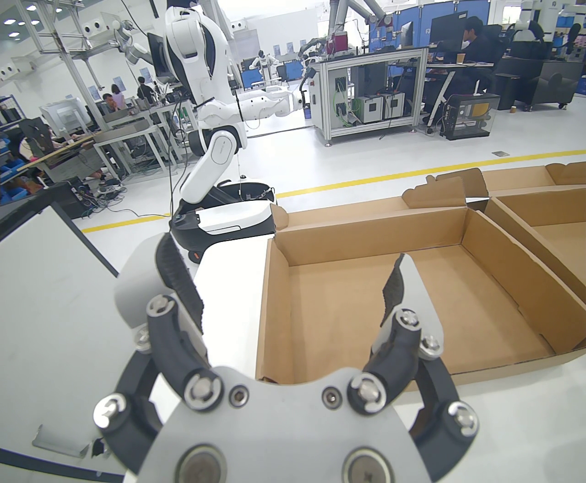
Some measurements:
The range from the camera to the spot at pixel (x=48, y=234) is 374 millimeters.
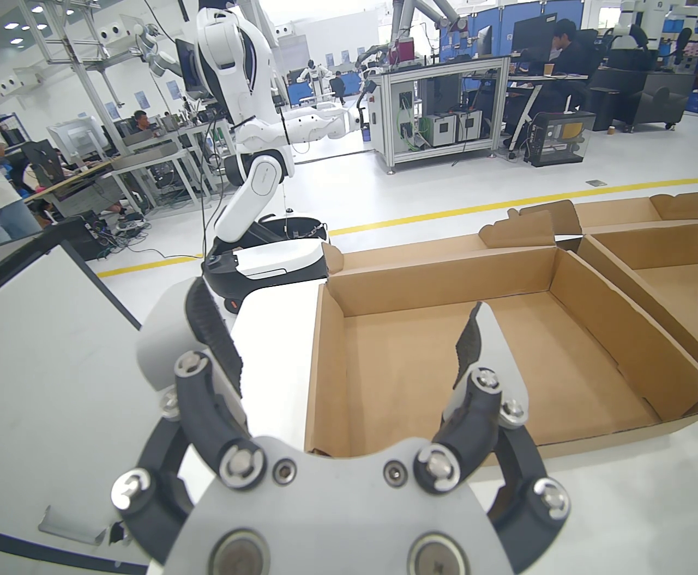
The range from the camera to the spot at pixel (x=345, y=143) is 4176 millimeters.
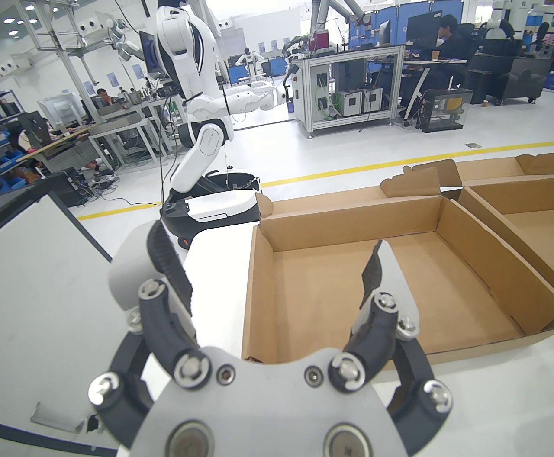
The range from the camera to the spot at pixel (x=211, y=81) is 1001 millimeters.
